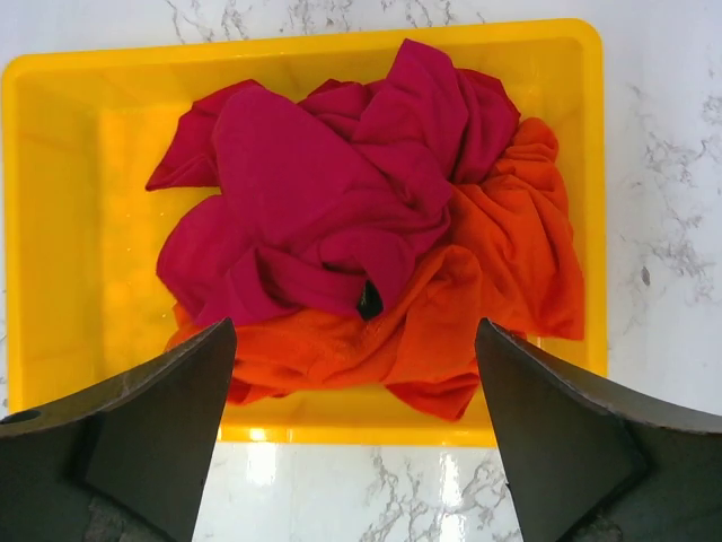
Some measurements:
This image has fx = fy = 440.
Query: Camera view: the yellow tray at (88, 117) left or right of the gripper?
Result: left
Query: If we only count the gripper's forward direction, how far is the yellow tray from the fingertips, in mm?
Result: 225
